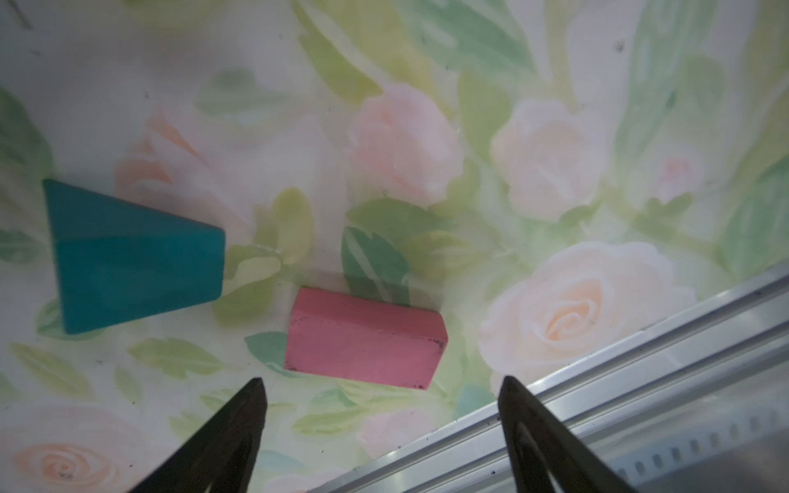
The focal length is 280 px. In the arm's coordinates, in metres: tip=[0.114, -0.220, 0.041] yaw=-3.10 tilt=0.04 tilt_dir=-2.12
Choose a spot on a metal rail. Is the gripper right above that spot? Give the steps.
Metal rail: pixel (640, 341)
Going straight down, the gripper lands at: (385, 360)
Error right in the picture ≈ 0.123 m
Error up in the picture ≈ -0.013 m (as if seen from straight overhead; perspective puts the point's pixel above the landing spot)
Picture right, in the arm's axes = (cos(yaw), sin(yaw)) = (cos(-3.10), sin(-3.10)) = (-0.999, -0.042)
Picture up, in the arm's axes = (-sin(yaw), cos(yaw)) = (0.042, -0.999)
Move = error right × picture right + error up × picture up = 0.123 × (-0.999, -0.042) + (-0.013) × (0.042, -0.999) = (-0.123, 0.008) m
Target = tip + move = (0.114, -0.220) + (-0.123, 0.008) = (-0.009, -0.212) m
Length of the move = √((-0.123)² + 0.008²) = 0.123 m
Lined up (within 0.02 m)? 0.123 ≥ 0.02, so no
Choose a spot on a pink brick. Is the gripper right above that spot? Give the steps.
Pink brick: pixel (363, 337)
Going straight down, the gripper lands at: (385, 360)
Error right in the picture ≈ -0.009 m
Error up in the picture ≈ 0.011 m
Picture right, in the arm's axes = (cos(yaw), sin(yaw)) = (cos(-3.10), sin(-3.10)) = (-0.999, -0.042)
Picture up, in the arm's axes = (-sin(yaw), cos(yaw)) = (0.042, -0.999)
Move = error right × picture right + error up × picture up = -0.009 × (-0.999, -0.042) + 0.011 × (0.042, -0.999) = (0.009, -0.011) m
Target = tip + move = (0.114, -0.220) + (0.009, -0.011) = (0.123, -0.231) m
Length of the move = √(0.009² + (-0.011)²) = 0.014 m
Lined up (within 0.02 m)? 0.014 < 0.02, so yes
